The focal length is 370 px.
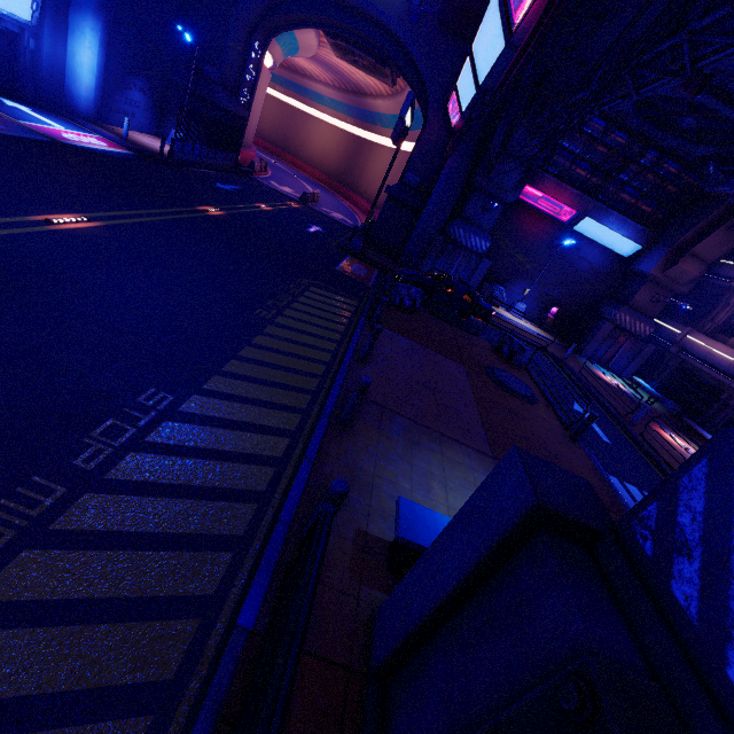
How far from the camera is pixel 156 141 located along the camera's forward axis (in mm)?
23078

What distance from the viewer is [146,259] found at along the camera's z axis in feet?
31.0

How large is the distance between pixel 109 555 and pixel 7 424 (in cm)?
216

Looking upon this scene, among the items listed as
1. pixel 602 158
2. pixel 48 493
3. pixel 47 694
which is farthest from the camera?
pixel 602 158

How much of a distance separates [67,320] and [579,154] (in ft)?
90.1

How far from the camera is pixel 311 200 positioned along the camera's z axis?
31625mm

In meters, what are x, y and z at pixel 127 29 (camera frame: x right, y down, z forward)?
(-12.60, -17.80, 19.34)

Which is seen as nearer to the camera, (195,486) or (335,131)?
(195,486)

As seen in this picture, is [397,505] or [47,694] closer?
[47,694]

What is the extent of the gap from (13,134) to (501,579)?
64.3ft

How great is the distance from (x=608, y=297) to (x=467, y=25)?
65.1 feet

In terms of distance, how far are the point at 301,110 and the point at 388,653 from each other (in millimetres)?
68320

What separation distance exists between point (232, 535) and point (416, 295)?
43.2 ft

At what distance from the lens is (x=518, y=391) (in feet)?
41.9

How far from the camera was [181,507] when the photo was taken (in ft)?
14.5

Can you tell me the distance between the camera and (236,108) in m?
25.5

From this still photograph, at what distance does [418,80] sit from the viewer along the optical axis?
24.5m

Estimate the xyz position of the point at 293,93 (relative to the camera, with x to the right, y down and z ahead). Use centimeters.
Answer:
(-1126, -4162, 5584)

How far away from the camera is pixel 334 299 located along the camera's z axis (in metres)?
13.3

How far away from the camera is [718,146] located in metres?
16.7

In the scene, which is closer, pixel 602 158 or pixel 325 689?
pixel 325 689

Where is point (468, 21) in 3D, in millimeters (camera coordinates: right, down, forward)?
(5812, -19801, 21016)

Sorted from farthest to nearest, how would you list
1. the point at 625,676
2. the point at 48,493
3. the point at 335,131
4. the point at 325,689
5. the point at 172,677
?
the point at 335,131
the point at 48,493
the point at 325,689
the point at 172,677
the point at 625,676
